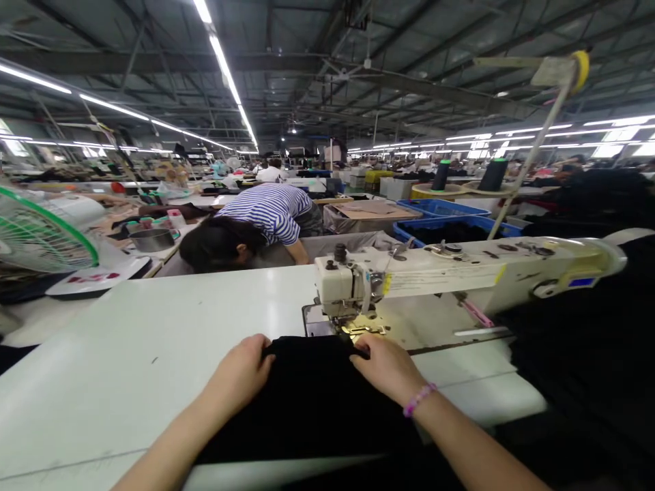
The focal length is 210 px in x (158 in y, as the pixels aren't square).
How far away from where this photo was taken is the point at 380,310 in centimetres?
48.9

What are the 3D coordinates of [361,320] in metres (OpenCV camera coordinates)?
(0.075, 0.216, 0.459)

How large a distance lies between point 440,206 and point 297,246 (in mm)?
1824

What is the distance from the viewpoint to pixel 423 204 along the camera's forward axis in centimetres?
209.3

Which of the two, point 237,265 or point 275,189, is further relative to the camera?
point 275,189

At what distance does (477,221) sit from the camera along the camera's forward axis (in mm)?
1614

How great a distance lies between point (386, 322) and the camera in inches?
17.80

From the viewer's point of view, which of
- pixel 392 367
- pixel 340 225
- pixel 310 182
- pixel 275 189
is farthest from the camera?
pixel 310 182

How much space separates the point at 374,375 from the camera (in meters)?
0.294

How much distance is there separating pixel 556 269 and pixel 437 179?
1.325ft

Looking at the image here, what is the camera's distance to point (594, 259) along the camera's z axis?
0.400 m

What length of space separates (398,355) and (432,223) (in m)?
1.278

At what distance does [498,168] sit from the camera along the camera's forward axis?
22.42 inches

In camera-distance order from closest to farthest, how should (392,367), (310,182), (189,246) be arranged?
(392,367) → (189,246) → (310,182)

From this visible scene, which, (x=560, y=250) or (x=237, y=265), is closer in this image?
(x=560, y=250)

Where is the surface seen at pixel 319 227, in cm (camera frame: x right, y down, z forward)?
(-4.8, -13.8, 121.2)

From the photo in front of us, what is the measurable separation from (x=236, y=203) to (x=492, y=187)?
33.65 inches

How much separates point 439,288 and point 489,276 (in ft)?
0.313

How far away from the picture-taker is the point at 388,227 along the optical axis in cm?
144.6

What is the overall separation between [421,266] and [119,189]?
98.64 inches

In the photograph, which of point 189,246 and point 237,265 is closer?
point 189,246

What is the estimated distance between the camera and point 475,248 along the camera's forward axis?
377mm

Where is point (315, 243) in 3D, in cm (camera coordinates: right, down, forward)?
(-6.0, -1.5, 106.5)
